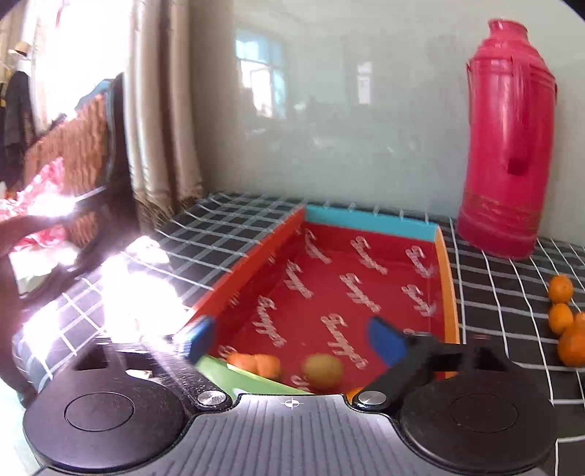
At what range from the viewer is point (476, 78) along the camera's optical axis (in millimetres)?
259

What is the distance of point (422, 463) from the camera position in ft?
0.122

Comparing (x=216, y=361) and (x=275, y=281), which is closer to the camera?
(x=216, y=361)

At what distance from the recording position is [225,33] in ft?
1.547

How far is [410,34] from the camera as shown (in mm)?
339

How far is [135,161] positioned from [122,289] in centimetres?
38.5

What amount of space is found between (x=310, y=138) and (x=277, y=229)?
12.65 inches

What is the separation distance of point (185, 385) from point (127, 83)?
67.1 centimetres

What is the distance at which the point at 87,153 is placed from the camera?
24.19 inches

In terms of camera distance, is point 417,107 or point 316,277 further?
point 417,107

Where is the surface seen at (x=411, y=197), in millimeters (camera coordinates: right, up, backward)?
(226, 106, -479)

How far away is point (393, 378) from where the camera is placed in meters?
0.069

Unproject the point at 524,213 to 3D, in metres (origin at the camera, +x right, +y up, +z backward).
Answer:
(0.325, 0.055, -0.277)

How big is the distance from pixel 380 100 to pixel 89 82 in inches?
50.48

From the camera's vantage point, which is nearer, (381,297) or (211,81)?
(381,297)

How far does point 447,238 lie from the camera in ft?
1.224

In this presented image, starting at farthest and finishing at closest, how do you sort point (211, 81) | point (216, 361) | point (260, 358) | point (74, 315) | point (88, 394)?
point (211, 81)
point (74, 315)
point (260, 358)
point (216, 361)
point (88, 394)

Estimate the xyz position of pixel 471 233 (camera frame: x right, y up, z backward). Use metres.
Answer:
(0.271, 0.029, -0.348)

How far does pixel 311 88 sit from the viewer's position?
46.8 cm

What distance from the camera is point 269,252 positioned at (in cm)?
26.6

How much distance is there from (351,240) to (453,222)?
24.0 centimetres

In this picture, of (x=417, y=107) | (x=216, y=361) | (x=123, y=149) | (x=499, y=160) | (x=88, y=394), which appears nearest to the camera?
(x=88, y=394)

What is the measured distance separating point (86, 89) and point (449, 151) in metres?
1.186
